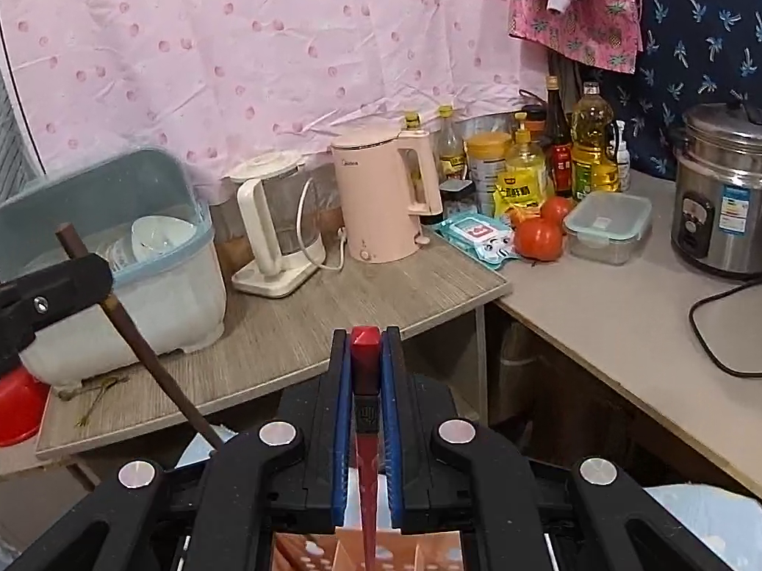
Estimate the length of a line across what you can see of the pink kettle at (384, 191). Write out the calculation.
True span: about 18.0 cm
Edge pixels: (340, 199), (437, 183)
Apparent span = sqrt((437 - 340)^2 + (199 - 183)^2) = 98 px
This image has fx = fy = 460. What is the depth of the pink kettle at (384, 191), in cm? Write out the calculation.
Depth = focal length * true span / apparent span = 460 * 18.0 / 98 = 84.5 cm
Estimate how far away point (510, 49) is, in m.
1.026
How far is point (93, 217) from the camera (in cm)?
73.9
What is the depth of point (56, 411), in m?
0.568
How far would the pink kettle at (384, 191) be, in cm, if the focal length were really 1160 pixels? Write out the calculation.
Depth = focal length * true span / apparent span = 1160 * 18.0 / 98 = 213.1 cm
